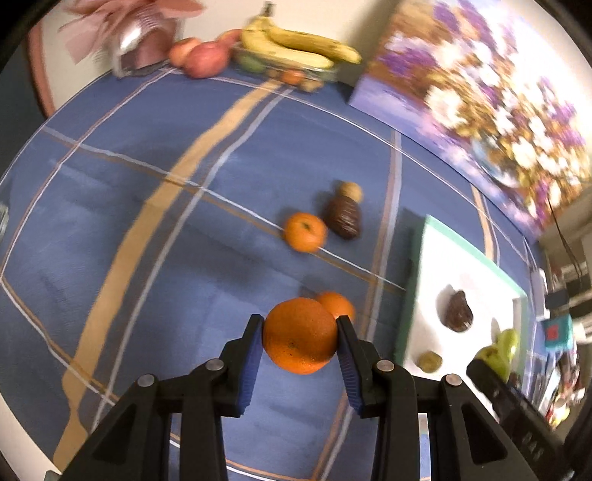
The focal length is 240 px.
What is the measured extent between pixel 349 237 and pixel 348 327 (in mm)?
133

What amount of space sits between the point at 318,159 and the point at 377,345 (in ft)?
0.703

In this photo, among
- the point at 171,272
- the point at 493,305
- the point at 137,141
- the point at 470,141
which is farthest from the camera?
the point at 470,141

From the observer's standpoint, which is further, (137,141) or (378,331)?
(137,141)

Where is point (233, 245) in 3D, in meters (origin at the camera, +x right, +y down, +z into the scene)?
(-0.055, 0.004, 0.199)

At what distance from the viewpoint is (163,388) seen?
61 millimetres

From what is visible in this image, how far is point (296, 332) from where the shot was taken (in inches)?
3.85

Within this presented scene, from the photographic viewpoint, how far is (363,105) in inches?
13.74

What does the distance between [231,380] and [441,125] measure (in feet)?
1.504

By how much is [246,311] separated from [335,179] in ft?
0.570

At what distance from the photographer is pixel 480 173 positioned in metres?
0.349

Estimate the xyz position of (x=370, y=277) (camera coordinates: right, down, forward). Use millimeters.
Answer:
(73, 35, 220)

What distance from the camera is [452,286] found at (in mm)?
242

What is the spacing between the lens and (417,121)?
336 millimetres

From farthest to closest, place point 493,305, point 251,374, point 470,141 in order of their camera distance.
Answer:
point 470,141 → point 493,305 → point 251,374

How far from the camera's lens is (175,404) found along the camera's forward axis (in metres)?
0.057

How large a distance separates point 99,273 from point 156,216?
0.257 feet

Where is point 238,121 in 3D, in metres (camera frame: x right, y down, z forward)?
(-0.073, -0.155, 0.269)

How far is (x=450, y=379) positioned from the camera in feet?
0.193

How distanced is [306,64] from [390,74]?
138 millimetres

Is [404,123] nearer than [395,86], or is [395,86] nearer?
[395,86]

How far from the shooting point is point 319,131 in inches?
11.55

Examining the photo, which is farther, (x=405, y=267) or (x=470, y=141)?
(x=470, y=141)
